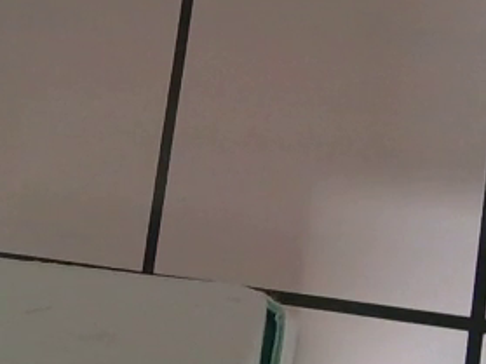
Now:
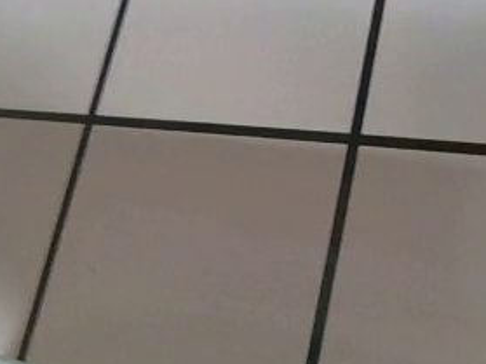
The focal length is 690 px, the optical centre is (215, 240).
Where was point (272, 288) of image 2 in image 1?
[120, 129]
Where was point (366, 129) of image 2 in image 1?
out of view
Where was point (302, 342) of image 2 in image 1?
[148, 177]
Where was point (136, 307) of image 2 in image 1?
out of view
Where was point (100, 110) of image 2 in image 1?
out of view
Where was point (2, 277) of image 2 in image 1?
out of view
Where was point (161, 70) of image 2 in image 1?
out of view
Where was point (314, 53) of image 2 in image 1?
out of view
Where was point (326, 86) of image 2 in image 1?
out of view
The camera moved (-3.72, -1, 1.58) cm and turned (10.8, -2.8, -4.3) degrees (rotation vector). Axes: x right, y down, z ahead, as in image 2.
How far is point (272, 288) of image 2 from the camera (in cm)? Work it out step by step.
Same point in image 1: (120, 129)
Lens distortion: small
With the camera's turn undone = (120, 129) rotated by (-10.8, 2.8, 4.3) degrees = (159, 255)
Shift in x = 159 - 272 = -113 px
Pixels from centre = 159 - 215 = -56 px
Depth = (focal length × move right - pixels from centre × move ahead) / shift = (690 × (-3.72) - (-56) × 1.58) / (-113) = (-2566.8 - (-88.48)) / (-113) = -2478.32 / (-113) = 21.9 cm
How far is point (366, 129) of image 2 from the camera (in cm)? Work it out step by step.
Same point in image 1: out of view, so can't triangulate
Estimated depth ≈ 22.3 cm
